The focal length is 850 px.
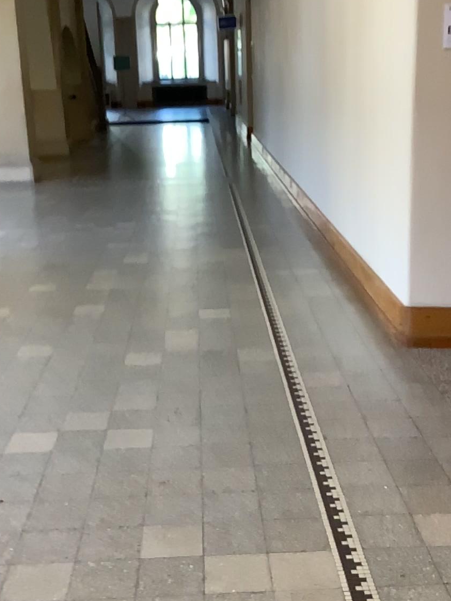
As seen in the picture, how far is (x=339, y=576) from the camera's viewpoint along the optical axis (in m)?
2.58

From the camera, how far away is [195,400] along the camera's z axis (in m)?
3.93

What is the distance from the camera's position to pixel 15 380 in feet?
13.9

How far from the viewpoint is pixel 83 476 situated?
10.7 ft

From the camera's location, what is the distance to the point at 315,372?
421 cm

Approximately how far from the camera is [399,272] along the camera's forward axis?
4592 millimetres

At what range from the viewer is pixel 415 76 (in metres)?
4.21

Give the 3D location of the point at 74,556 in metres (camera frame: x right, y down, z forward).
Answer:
(-0.48, 0.81, 2.73)

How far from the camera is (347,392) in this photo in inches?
156

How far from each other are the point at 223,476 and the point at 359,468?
0.52 m

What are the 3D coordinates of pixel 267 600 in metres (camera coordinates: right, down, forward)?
(0.12, 0.87, 2.49)

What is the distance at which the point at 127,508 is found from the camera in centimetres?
302

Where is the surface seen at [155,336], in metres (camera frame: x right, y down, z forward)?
(-0.40, 0.20, 4.81)
